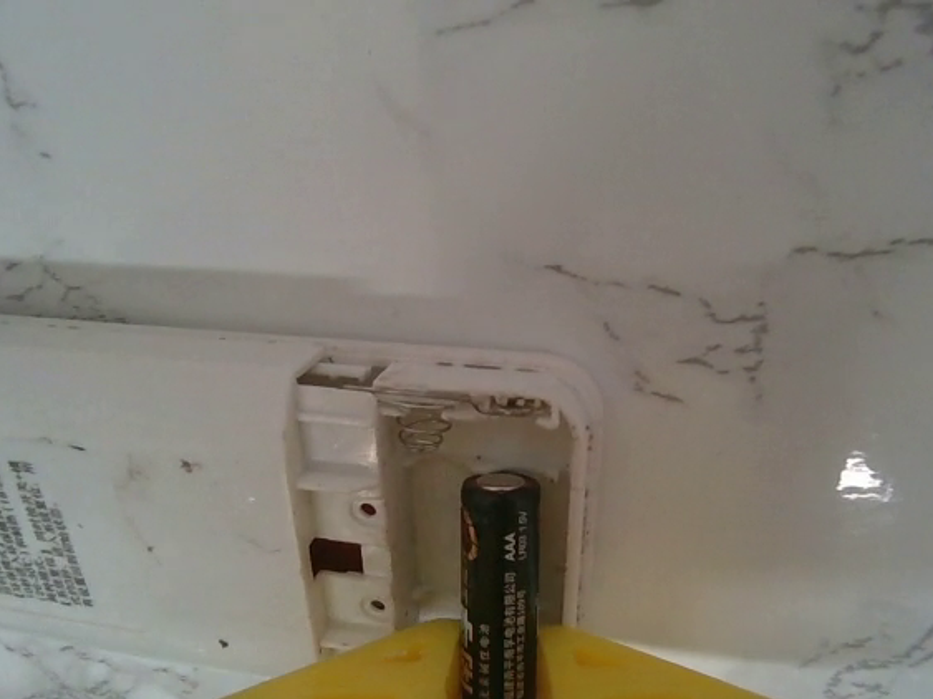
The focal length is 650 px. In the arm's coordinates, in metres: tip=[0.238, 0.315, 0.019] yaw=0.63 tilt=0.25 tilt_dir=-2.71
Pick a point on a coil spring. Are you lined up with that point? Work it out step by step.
Coil spring: pixel (426, 431)
Where the gripper would land: (501, 654)
Offset right in the image ~ -0.008 m
Offset up in the image ~ 0.034 m
Image right, in the arm's axes = (cos(yaw), sin(yaw)) = (cos(0.63), sin(0.63)) = (0.808, 0.589)
Image up, in the arm's axes = (-sin(yaw), cos(yaw)) = (-0.589, 0.808)
Move = offset right * image right + offset up * image up = -0.008 * (0.808, 0.589) + 0.034 * (-0.589, 0.808) = (-0.026, 0.023) m
Target = tip + move = (0.238, 0.315) + (-0.026, 0.023) = (0.212, 0.338) m
Distance to move = sqrt((-0.026)**2 + 0.023**2) = 0.035 m
Lined up (within 0.02 m)? 0.035 >= 0.02, so no
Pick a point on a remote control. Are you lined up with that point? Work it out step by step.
Remote control: pixel (149, 482)
Where the gripper would land: (501, 654)
Offset right in the image ~ -0.044 m
Offset up in the image ~ 0.027 m
Image right, in the arm's axes = (cos(yaw), sin(yaw)) = (cos(0.63), sin(0.63)) = (0.808, 0.589)
Image up, in the arm's axes = (-sin(yaw), cos(yaw)) = (-0.589, 0.808)
Move = offset right * image right + offset up * image up = -0.044 * (0.808, 0.589) + 0.027 * (-0.589, 0.808) = (-0.051, -0.004) m
Target = tip + move = (0.238, 0.315) + (-0.051, -0.004) = (0.187, 0.311) m
Distance to move = sqrt((-0.051)**2 + (-0.004)**2) = 0.051 m
Lined up (within 0.02 m)? 0.051 >= 0.02, so no
